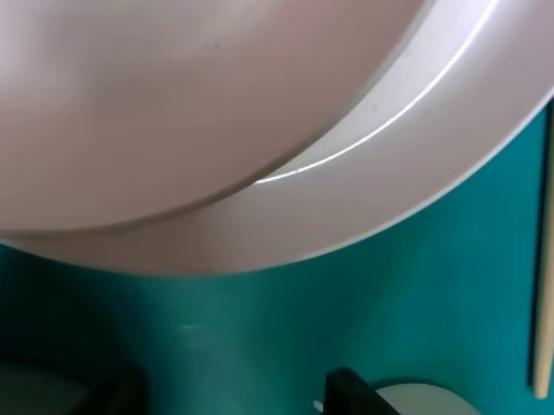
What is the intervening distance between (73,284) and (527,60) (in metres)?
0.12

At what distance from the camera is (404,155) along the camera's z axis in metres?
0.12

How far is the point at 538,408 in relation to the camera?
165 mm

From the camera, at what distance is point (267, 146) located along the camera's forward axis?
7.9 centimetres

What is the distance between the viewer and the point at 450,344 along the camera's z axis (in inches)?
5.94

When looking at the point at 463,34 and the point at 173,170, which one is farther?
the point at 463,34

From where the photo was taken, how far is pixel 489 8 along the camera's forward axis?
113 millimetres

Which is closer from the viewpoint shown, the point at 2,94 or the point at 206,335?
the point at 2,94

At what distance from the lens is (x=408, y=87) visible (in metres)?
0.12

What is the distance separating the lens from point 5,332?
121mm

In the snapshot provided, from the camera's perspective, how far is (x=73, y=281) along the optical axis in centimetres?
12.2

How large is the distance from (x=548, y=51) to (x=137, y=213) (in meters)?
0.10

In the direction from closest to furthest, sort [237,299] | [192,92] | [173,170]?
[173,170]
[192,92]
[237,299]

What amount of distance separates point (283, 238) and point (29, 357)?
0.254ft

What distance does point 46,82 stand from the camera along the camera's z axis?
101 mm

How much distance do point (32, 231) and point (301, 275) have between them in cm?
7.9

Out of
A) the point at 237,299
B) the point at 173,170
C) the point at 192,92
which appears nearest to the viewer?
the point at 173,170

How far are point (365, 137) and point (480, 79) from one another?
2.9cm

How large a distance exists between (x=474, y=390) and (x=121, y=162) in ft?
0.44

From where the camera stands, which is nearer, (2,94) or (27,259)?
(2,94)

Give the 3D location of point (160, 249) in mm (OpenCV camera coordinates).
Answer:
(-26, 9, 104)

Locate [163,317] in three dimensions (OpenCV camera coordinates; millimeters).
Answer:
(-31, 30, 129)

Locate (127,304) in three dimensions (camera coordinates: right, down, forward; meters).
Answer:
(-0.040, 0.026, 0.126)
